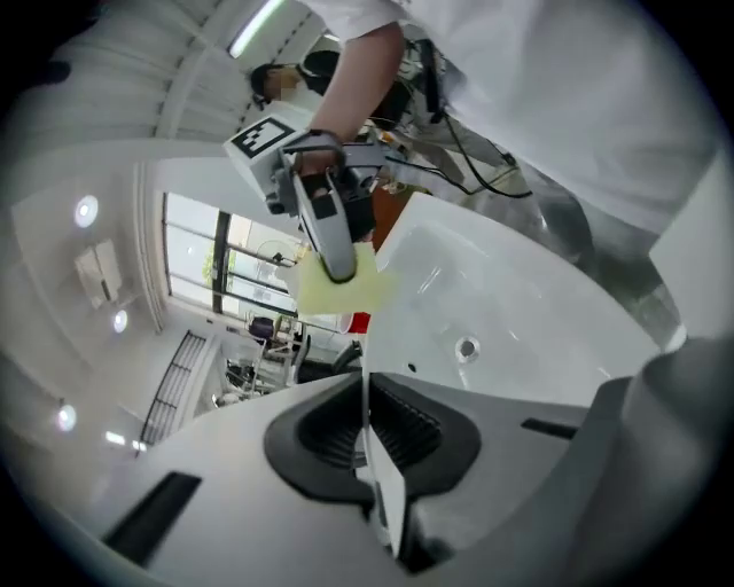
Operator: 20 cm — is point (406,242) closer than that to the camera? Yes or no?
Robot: No.
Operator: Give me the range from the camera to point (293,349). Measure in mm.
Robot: 1622 mm.
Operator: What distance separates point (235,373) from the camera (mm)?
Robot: 1684 mm.
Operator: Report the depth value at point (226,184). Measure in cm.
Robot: 256.4 cm.
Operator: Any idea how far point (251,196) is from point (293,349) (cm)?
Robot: 312.8 cm.
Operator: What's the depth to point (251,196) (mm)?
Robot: 2843 mm.
